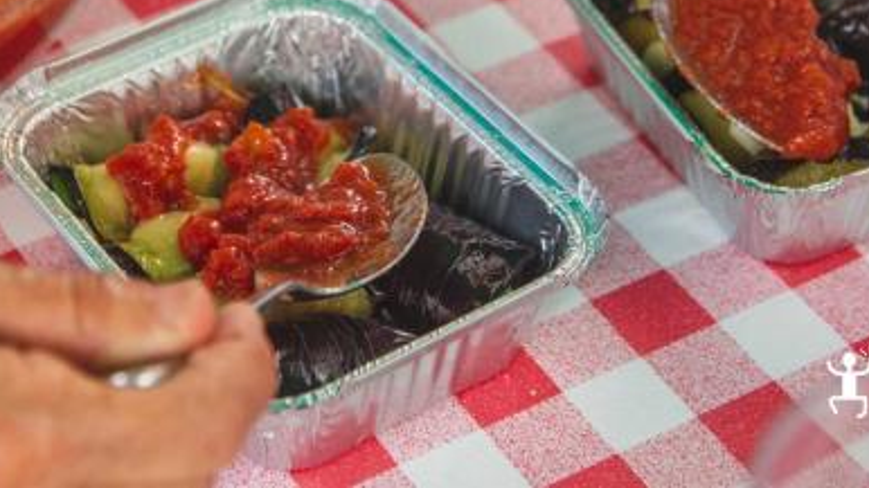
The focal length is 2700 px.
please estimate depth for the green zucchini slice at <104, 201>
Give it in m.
0.698
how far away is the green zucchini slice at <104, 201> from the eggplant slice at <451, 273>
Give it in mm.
94
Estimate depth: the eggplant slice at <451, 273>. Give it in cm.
67.5
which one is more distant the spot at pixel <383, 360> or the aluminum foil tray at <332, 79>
aluminum foil tray at <332, 79>
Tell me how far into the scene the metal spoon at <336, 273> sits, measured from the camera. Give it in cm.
67.2
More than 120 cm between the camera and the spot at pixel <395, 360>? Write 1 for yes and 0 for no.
0
